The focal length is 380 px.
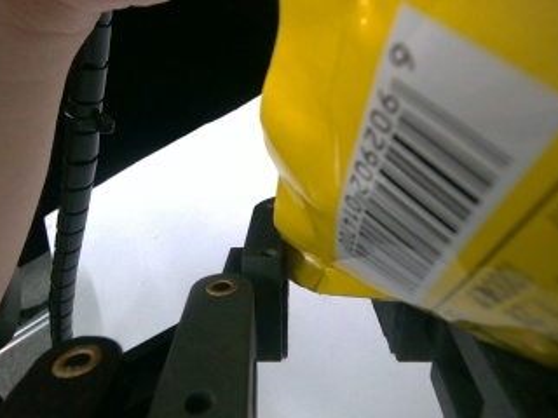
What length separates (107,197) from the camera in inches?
14.29

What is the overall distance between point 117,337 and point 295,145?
24.0cm

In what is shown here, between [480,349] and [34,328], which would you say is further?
[34,328]

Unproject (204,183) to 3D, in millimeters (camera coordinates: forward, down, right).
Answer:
(338, -22, -65)

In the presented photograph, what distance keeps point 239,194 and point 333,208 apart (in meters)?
0.245

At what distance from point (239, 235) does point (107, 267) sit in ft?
0.362

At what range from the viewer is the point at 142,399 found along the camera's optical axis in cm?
7.8

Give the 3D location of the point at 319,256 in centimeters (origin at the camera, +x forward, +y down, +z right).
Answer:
(10.2, 1.3, 1.1)

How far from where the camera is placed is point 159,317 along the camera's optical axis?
26.3 centimetres

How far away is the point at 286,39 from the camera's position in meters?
0.068

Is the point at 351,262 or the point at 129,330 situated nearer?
the point at 351,262

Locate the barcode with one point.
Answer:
[415,201]

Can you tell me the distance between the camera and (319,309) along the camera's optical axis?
0.234 meters

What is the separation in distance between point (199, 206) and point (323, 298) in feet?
0.455

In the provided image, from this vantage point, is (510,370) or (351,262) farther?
(351,262)

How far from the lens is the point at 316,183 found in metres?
0.077

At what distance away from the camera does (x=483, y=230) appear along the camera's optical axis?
0.055 m

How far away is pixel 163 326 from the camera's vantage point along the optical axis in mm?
257
